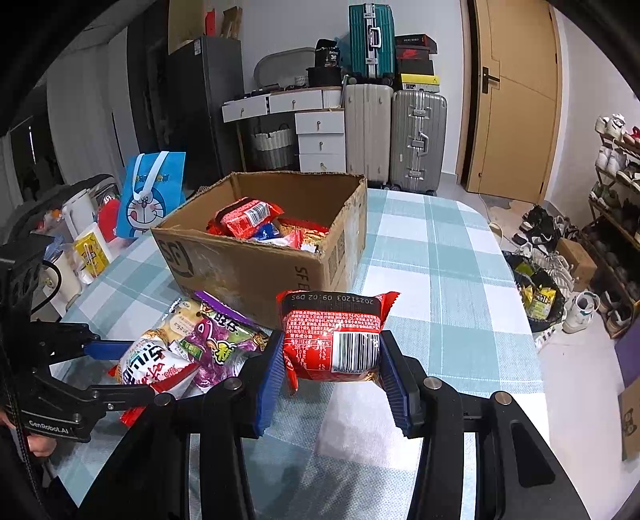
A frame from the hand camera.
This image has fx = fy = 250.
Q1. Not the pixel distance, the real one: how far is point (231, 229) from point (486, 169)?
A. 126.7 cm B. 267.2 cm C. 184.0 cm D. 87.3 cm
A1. B. 267.2 cm

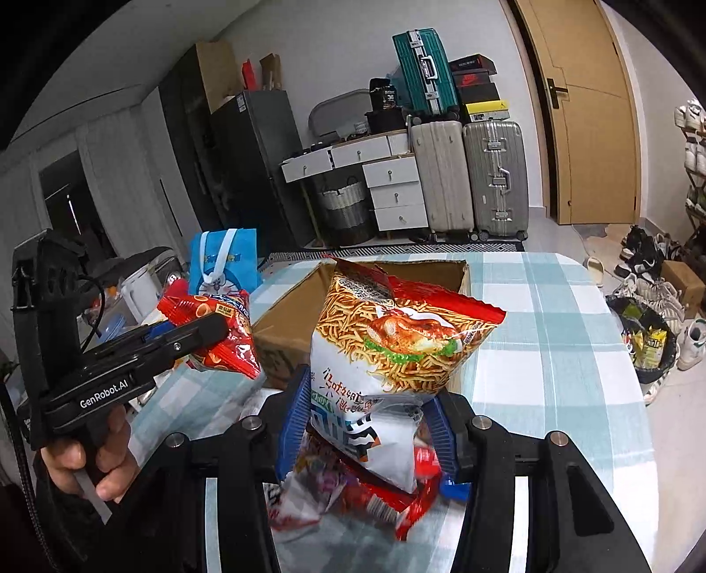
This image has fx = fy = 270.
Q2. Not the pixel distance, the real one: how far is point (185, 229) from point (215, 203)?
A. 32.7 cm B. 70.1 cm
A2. B. 70.1 cm

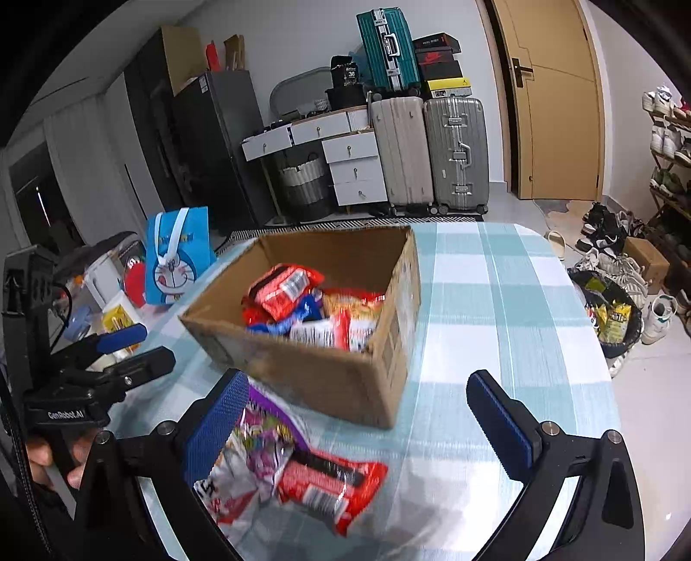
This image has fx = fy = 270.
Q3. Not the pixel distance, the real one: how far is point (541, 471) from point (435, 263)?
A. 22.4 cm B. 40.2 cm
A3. B. 40.2 cm

